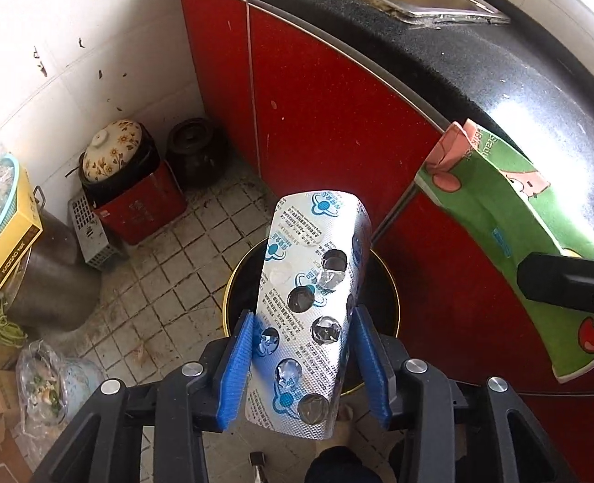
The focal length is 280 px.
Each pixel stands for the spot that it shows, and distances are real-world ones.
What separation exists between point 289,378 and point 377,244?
16.64 inches

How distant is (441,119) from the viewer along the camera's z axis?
22.1 centimetres

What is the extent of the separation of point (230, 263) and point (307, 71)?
662 mm

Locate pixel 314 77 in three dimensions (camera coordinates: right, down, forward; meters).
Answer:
(0.023, -0.230, 0.344)

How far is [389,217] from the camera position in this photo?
1.332 ft

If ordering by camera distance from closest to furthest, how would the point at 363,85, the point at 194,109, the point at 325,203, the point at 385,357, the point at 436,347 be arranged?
the point at 385,357
the point at 325,203
the point at 363,85
the point at 436,347
the point at 194,109

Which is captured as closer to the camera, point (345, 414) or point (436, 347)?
point (436, 347)

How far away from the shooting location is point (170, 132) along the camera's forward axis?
817 mm

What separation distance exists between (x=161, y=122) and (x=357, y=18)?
854 millimetres

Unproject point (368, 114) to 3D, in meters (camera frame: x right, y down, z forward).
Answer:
(0.086, -0.156, 0.310)

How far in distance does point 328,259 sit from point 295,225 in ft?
0.080

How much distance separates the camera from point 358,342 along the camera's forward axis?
0.099 metres

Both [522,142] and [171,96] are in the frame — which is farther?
[171,96]

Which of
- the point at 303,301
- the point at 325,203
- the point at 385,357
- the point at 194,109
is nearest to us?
the point at 385,357

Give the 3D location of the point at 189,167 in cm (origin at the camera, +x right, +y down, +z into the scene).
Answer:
(-34.7, -24.1, 83.8)

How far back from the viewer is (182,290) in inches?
33.08

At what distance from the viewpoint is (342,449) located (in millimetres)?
589

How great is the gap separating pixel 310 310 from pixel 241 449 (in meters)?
0.842

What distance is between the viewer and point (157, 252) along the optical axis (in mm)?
880

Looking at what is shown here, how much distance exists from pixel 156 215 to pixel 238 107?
0.447 meters

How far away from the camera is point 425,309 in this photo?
46.3cm

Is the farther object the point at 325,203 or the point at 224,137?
the point at 224,137

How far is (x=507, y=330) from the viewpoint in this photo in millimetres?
287
